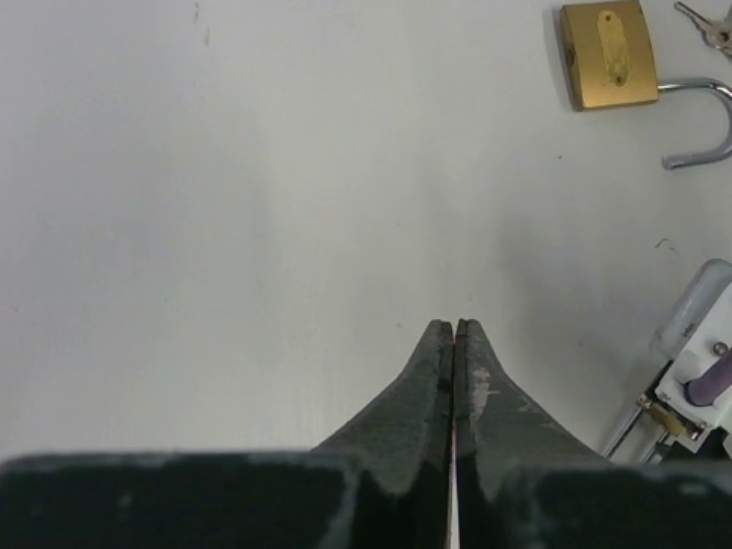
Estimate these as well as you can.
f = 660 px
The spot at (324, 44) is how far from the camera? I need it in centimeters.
It's about 39.3 centimeters away.
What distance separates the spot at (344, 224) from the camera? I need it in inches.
Somewhere near 15.0 inches.
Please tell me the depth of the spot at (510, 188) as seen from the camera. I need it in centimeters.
Depth: 38.3 centimeters.
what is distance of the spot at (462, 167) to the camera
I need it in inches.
Its depth is about 15.1 inches.
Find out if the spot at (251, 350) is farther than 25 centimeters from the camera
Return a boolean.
True
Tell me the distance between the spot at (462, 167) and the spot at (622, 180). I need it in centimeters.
10.0 centimeters or so.
